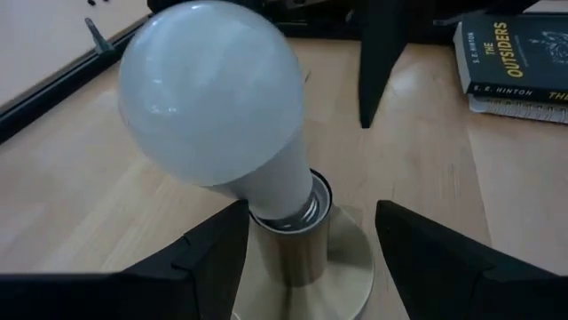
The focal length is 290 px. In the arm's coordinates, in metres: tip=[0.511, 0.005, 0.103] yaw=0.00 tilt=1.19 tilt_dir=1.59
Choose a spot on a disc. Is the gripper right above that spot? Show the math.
Disc: pixel (332, 299)
Spot straight below the gripper: (310, 311)
Gap right in the image ≈ 0.014 m
Gap up in the image ≈ 0.006 m
Image right, in the arm's axes = (cos(yaw), sin(yaw)) = (cos(0.00), sin(0.00)) = (1.000, 0.000)
Image up, in the arm's axes = (-sin(yaw), cos(yaw)) = (0.000, 1.000)
Move = gap right * image right + gap up * image up = 0.014 * (1.000, 0.000) + 0.006 * (0.000, 1.000) = (0.014, 0.006) m
Target = tip + move = (0.511, 0.005) + (0.014, 0.006) = (0.525, 0.011) m
Distance to move = sqrt(0.014^2 + 0.006^2) = 0.015 m
Lined up (within 0.02 m)? 0.015 < 0.02, so yes
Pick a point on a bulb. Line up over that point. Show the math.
Bulb: pixel (211, 81)
Spot straight below the gripper: (310, 311)
Gap right in the image ≈ -0.027 m
Gap up in the image ≈ -0.001 m
Image right, in the arm's axes = (cos(yaw), sin(yaw)) = (cos(0.00), sin(0.00)) = (1.000, 0.000)
Image up, in the arm's axes = (-sin(yaw), cos(yaw)) = (0.000, 1.000)
Move = gap right * image right + gap up * image up = -0.027 * (1.000, 0.000) + (-0.001) * (0.000, 1.000) = (-0.027, -0.001) m
Target = tip + move = (0.511, 0.005) + (-0.027, -0.001) = (0.484, 0.004) m
Distance to move = sqrt((-0.027)^2 + (-0.001)^2) = 0.027 m
Lined up already (within 0.02 m)? 0.027 >= 0.02, so no
